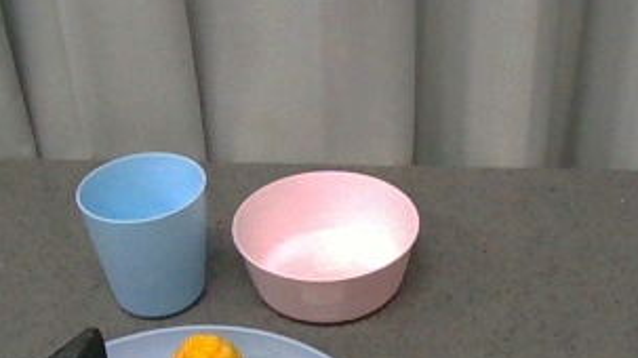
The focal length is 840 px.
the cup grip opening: 6.8 cm
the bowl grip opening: 11.2 cm
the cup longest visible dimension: 10.2 cm
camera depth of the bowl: 58.6 cm
